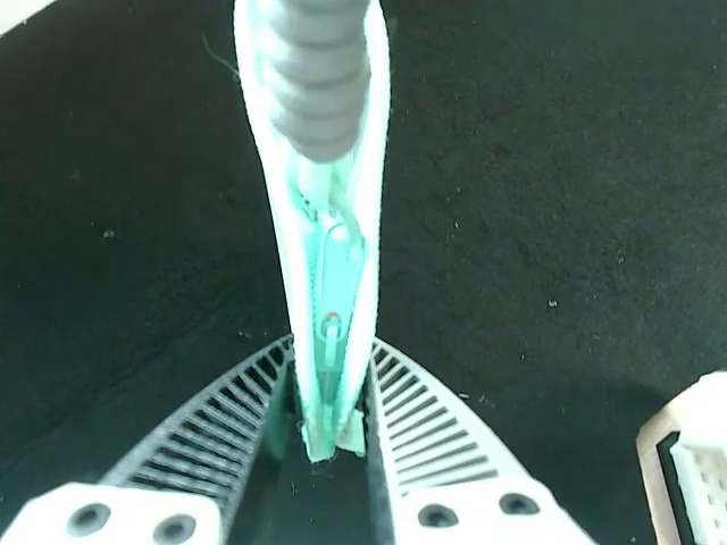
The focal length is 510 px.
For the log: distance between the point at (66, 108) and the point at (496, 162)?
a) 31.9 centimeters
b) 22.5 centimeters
a) 31.9 centimeters
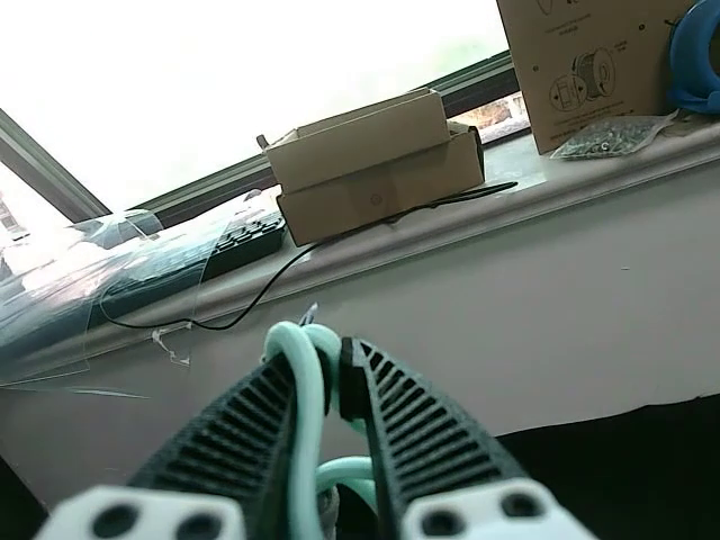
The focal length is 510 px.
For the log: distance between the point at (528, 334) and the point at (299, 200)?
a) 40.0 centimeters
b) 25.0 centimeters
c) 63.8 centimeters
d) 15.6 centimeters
b) 25.0 centimeters
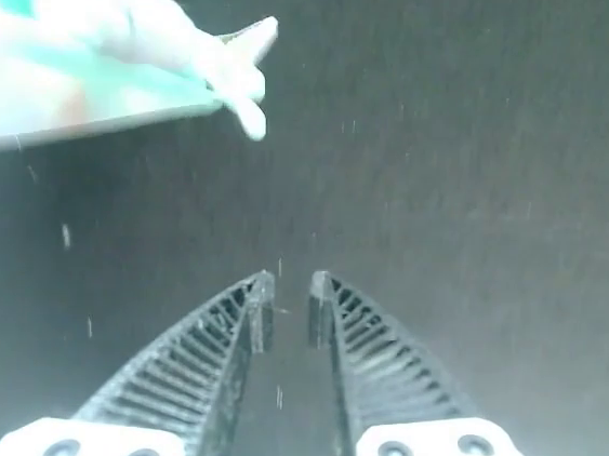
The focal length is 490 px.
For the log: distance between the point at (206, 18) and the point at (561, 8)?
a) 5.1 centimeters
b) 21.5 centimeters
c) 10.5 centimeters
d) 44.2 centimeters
b) 21.5 centimeters
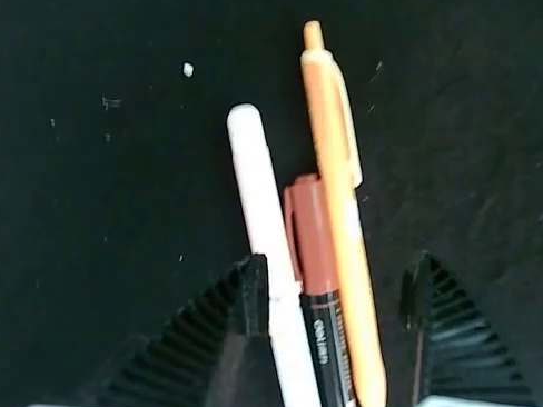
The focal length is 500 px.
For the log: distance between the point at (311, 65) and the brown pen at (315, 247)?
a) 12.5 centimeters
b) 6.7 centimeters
b) 6.7 centimeters
